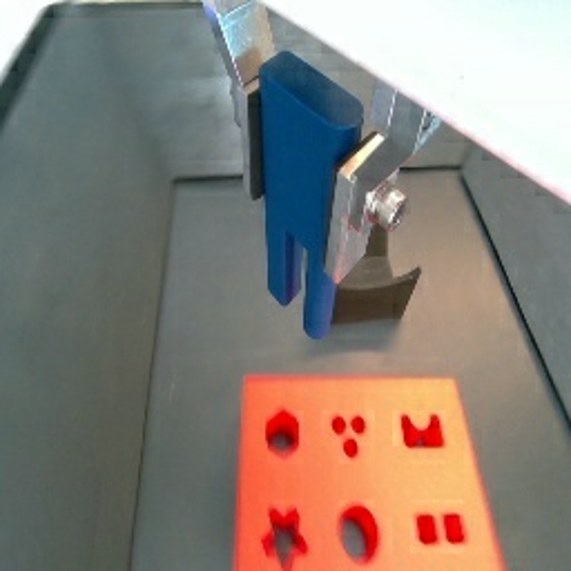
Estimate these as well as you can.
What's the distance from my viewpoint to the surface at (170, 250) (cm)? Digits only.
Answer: 51.6
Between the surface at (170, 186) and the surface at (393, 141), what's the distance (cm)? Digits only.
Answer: 51.1
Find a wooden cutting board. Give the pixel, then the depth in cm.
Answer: no wooden cutting board visible
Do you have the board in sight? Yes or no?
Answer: yes
